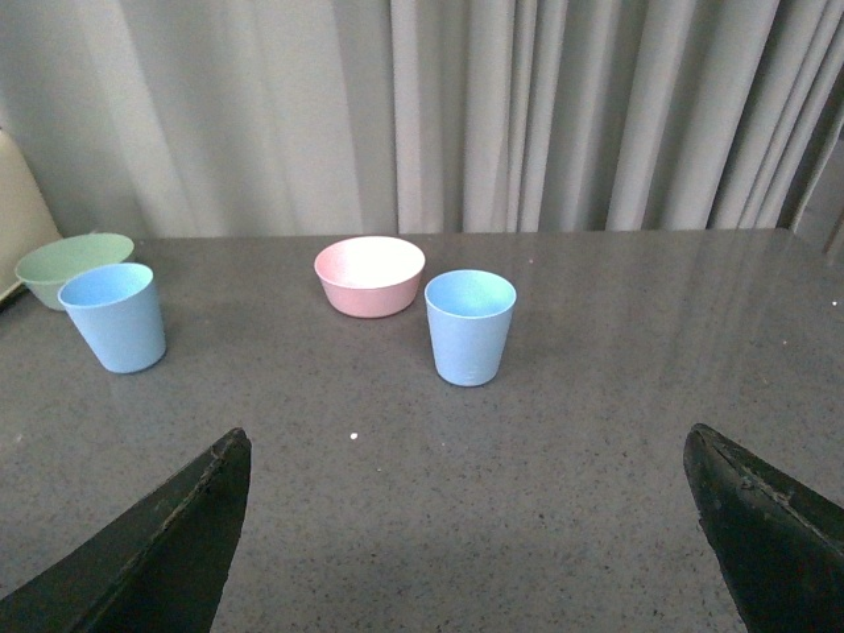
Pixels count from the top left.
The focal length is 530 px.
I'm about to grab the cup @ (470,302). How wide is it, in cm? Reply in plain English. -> The breadth of the cup @ (470,302) is about 6.5 centimeters.
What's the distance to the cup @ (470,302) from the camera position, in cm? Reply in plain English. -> From where the picture was taken, the cup @ (470,302) is about 48.5 centimeters away.
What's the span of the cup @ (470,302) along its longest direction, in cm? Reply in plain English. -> Lengthwise, the cup @ (470,302) comes in at around 10.4 centimeters.
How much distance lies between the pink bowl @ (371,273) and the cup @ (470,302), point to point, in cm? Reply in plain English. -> A straight line from the pink bowl @ (371,273) to the cup @ (470,302) would be 18.4 centimeters long.
